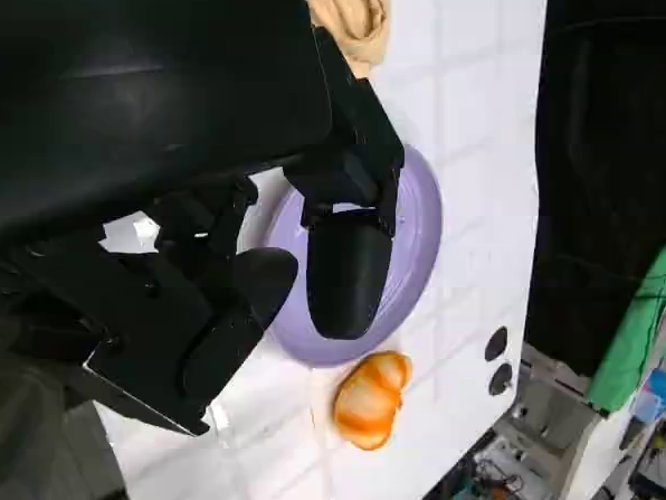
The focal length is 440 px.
Prompt: From the camera's point of view, is the spot at pixel 296,427 more than 90 cm away? Reply YES or NO.
Response: NO

Prompt: How far is the spot at pixel 435,207 to the spot at pixel 488,207? A rough figure will do.
Response: ~14 cm

Prompt: camera to the spot at pixel 435,207 distance pls
A rough figure will do.
Response: ~40 cm

Prompt: When you look at this picture and think about how far things are from the camera, which would you say is nearer, the spot at pixel 622,427 or the spot at pixel 484,92?
Response: The spot at pixel 484,92

Prompt: Range to the spot at pixel 446,86? A rough figure will do.
Response: ~40 cm

Prompt: is the spot at pixel 351,432 nearer to camera compared to the spot at pixel 488,207
Reply YES or NO.
Response: YES

Prompt: Checking: how far is the spot at pixel 351,432 from the spot at pixel 484,92? A rough figure will do.
Response: ~36 cm

Prompt: how far the spot at pixel 296,427 from the spot at pixel 446,86
A rough figure will do.
Response: ~34 cm

